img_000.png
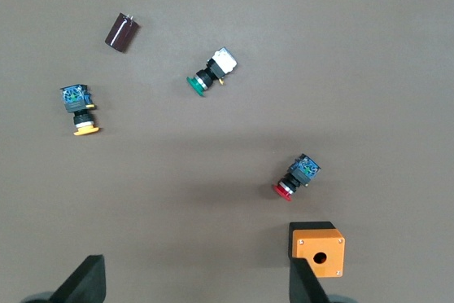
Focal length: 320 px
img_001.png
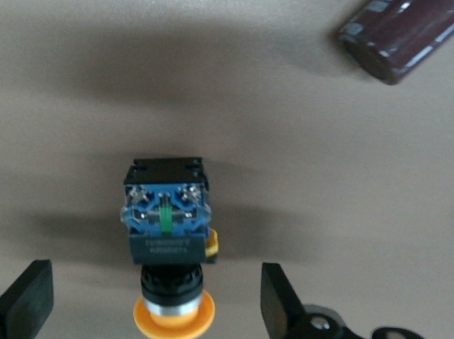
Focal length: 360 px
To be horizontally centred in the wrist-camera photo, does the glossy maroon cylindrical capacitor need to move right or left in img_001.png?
Left.
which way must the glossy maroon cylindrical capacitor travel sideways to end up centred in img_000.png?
Right.
